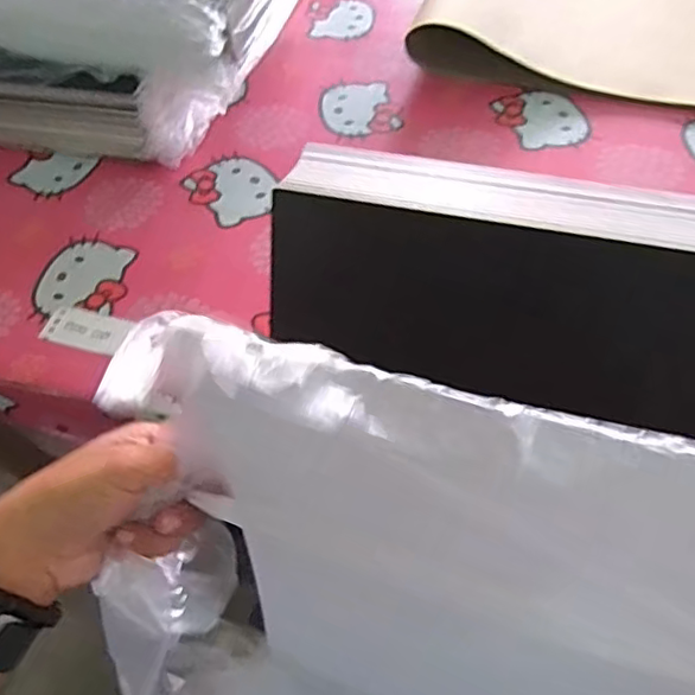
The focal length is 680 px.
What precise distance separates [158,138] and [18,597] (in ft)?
1.28

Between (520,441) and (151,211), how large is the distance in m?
0.45

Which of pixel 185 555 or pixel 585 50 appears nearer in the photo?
pixel 185 555

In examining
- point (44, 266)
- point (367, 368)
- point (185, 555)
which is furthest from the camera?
point (44, 266)

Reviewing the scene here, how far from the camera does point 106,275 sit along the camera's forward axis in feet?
1.71

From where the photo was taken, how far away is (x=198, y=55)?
525 millimetres

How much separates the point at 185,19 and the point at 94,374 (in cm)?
28.1

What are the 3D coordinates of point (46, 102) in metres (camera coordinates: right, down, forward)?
(-0.264, -0.215, 0.578)

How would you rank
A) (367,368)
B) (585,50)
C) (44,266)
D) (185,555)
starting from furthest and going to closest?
(585,50) > (44,266) > (185,555) > (367,368)

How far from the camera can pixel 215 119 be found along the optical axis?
2.006 ft

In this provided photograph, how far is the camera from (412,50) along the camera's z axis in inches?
24.66

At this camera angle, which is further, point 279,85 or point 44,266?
point 279,85

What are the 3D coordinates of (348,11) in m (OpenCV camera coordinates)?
(-0.001, -0.362, 0.715)

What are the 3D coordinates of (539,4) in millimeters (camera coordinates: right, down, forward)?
(185, -335, 655)

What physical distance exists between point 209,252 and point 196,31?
170mm

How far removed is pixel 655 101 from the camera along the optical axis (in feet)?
1.99

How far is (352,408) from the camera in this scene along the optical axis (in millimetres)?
196

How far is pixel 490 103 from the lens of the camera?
612 mm

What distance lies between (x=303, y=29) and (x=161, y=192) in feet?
0.88

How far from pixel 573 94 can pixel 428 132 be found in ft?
0.46

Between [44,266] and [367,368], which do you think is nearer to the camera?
[367,368]

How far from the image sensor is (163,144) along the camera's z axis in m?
0.57

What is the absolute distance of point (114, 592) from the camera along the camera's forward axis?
1.083 feet
